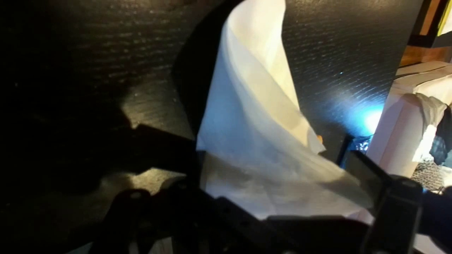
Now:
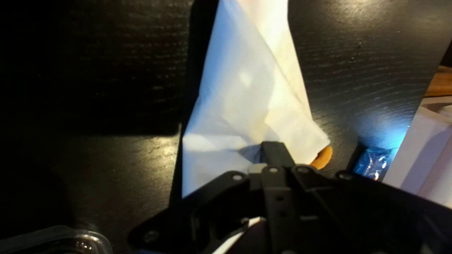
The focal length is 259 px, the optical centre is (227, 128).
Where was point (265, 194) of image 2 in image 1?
on the gripper
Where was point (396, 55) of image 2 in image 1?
[371, 59]
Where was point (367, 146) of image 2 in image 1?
[353, 136]
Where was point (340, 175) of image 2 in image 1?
on the gripper
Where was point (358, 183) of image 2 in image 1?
on the gripper
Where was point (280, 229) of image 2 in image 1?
on the gripper
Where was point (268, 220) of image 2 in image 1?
on the gripper
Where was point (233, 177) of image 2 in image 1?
on the gripper
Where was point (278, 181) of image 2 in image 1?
on the gripper
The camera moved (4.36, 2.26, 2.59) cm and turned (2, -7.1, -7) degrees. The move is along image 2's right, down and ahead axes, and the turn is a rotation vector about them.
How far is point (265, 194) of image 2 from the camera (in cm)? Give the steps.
Match in image 1: it moves with the camera, so can't triangulate
Depth ≈ 10.0 cm
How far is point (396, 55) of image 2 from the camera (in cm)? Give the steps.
Match in image 1: (371, 59)
Lens distortion: small
Without the rotation = (371, 59) rotated by (-2, 7.1, 7) degrees = (423, 85)
Parallax in y = 85 − 55 = 30 px
Pixels from centre = 85 − 128 = -43 px
Depth = (focal length × move down − pixels from centre × move ahead) / parallax = (259 × 2.26 − (-43) × 2.59) / 30 = (585.34 − (-111.37)) / 30 = 696.71 / 30 = 23.2 cm
